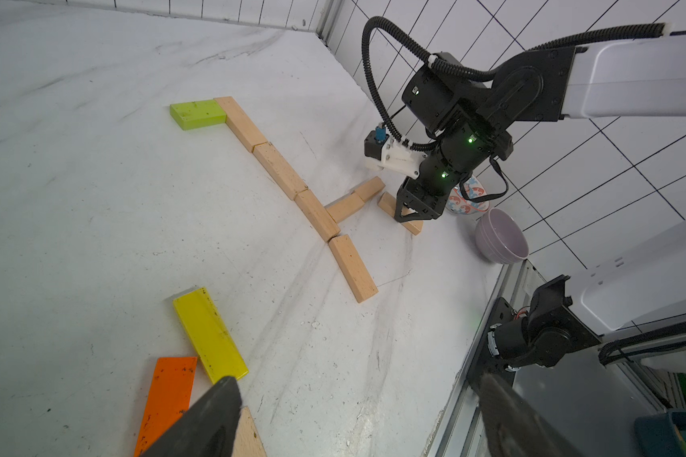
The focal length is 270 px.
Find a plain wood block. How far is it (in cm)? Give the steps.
Pixel: (345, 251)
Edges: (337, 237), (368, 297)
Apparent size = √((368 − 337)² + (297 − 237)²) = 68 px
Real size ≈ 8.9 cm
Distance = focal length × real size ÷ apparent size = 270 × 8.9 ÷ 68 = 35.3 cm
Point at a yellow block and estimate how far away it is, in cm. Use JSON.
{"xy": [206, 329], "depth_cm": 24.6}
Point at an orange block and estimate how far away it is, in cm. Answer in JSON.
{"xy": [168, 399], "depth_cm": 21.2}
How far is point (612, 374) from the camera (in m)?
0.603
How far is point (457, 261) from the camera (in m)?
0.522
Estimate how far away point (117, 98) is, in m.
0.325
